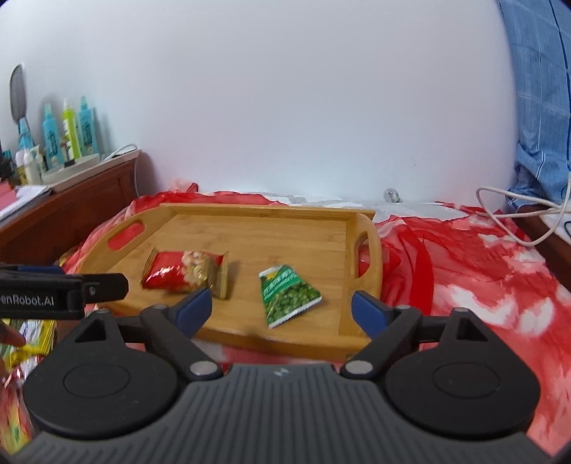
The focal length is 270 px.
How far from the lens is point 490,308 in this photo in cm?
20.7

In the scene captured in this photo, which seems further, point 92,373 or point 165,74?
point 165,74

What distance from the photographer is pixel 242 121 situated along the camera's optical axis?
1.831 ft

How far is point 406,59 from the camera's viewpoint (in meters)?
0.411

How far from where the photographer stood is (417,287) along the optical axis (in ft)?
0.781

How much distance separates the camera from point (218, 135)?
0.585 metres

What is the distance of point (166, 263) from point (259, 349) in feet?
0.410

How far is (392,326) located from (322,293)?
0.566ft

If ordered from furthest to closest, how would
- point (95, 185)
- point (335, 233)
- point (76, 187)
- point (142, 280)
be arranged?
point (95, 185), point (76, 187), point (335, 233), point (142, 280)

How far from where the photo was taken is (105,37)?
0.501m

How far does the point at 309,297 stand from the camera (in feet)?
0.722

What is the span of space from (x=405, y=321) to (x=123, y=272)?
1.070ft

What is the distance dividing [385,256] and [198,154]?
1.695ft

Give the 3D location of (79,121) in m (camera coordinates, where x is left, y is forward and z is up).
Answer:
(0.577, 0.540, 0.300)

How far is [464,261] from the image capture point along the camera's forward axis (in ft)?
0.935

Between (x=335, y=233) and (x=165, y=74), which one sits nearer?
(x=335, y=233)

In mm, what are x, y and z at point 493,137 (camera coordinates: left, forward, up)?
(-459, 422, 199)

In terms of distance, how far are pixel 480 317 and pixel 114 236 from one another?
1.527 ft

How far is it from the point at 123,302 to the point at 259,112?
470 millimetres

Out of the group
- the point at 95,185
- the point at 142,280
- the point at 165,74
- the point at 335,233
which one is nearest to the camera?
the point at 142,280

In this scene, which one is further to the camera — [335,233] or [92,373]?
[335,233]

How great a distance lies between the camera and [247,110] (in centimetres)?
54.4

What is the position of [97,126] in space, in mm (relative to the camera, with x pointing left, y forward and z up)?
(592, 648, 323)
